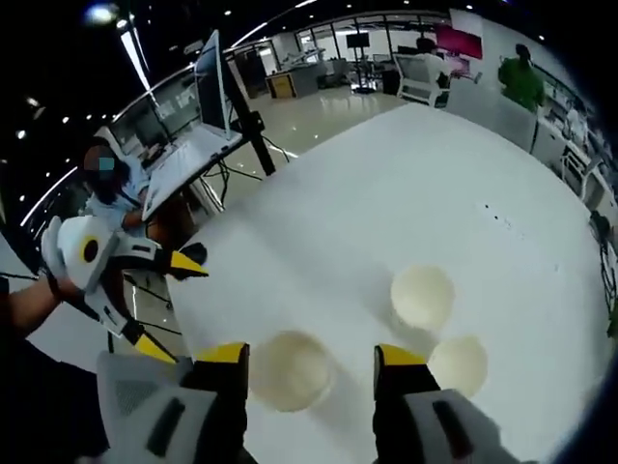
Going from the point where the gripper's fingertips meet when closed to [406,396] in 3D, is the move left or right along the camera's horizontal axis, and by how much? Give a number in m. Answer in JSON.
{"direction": "right", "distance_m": 0.025}

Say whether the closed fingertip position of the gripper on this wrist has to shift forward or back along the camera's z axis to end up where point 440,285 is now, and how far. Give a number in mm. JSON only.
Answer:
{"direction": "forward", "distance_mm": 48}

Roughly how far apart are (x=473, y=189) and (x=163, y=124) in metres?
5.827

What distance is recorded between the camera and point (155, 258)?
164 mm

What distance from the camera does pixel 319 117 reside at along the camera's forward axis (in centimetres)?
246.4

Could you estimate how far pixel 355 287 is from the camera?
11.05 inches

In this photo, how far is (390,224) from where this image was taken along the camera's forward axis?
329 mm

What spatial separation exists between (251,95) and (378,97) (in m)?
3.405

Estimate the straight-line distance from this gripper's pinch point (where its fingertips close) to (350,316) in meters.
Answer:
0.143

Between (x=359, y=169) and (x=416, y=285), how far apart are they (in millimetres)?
332

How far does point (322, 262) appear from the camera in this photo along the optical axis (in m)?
0.317

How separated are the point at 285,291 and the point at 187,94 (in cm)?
563.4

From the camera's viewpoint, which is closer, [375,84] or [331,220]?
[331,220]

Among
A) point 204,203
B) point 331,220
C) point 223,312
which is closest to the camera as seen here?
point 223,312

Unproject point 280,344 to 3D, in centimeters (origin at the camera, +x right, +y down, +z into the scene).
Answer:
(-2.6, 8.2, 16.0)

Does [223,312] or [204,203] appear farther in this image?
[204,203]

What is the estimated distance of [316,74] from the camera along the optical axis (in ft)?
10.196

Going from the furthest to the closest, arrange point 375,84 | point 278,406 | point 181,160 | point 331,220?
point 375,84, point 181,160, point 331,220, point 278,406

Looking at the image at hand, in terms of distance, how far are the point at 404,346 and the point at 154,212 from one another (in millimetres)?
477

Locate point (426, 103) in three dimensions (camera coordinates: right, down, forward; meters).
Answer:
(1.008, -1.259, 1.210)

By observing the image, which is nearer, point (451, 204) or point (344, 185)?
point (451, 204)

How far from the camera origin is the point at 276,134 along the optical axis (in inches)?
93.99

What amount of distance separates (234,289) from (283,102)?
14.879ft

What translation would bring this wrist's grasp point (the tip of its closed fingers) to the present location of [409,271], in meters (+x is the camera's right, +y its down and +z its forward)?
(0.093, -0.032, 0.066)

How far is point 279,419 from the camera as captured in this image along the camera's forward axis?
194mm

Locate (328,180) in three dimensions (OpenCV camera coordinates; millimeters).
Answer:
(41, -152, 433)

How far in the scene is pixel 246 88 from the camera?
3964mm
